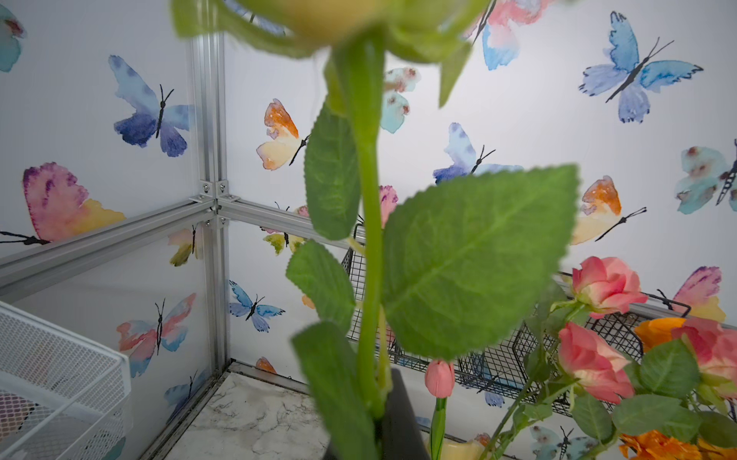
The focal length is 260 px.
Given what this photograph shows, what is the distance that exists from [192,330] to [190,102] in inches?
17.03

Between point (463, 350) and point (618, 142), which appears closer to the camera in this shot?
point (463, 350)

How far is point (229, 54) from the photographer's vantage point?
1.353 ft

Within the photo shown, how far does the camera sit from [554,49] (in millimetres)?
360

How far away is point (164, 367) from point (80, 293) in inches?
9.19

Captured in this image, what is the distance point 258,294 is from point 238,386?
0.678 feet

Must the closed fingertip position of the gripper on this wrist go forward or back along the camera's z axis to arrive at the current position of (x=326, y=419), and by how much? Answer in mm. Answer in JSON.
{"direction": "back", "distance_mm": 36}

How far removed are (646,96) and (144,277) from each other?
82.2 cm

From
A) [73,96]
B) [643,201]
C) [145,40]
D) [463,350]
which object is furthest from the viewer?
[643,201]

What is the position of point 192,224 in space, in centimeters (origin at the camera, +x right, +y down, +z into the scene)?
(-32.2, -1.7, 46.5)

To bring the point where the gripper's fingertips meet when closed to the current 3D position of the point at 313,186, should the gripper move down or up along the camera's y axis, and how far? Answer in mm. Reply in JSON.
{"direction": "up", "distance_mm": 67}

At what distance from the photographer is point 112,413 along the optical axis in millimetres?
223

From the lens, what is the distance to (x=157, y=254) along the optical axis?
0.46m

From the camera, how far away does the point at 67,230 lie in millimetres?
322

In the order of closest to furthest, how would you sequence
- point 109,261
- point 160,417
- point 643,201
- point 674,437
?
point 674,437 → point 109,261 → point 643,201 → point 160,417

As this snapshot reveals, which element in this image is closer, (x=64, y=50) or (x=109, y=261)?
(x=64, y=50)

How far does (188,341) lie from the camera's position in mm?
557

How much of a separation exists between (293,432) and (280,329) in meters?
0.19

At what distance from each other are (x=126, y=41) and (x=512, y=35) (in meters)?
0.52

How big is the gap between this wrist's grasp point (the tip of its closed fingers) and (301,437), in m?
0.57

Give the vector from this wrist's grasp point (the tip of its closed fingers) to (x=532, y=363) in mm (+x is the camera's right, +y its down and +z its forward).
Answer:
(204, 104, 234)

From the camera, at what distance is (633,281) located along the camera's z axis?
29.4 cm

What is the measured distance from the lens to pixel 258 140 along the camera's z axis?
457mm

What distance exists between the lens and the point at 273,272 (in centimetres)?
55.1

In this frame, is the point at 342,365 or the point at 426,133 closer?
the point at 342,365

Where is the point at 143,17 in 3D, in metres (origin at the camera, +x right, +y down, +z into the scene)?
(-0.310, -0.276, 0.350)

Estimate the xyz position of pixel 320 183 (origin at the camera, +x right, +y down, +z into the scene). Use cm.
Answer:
(-1.9, -1.8, 9.6)
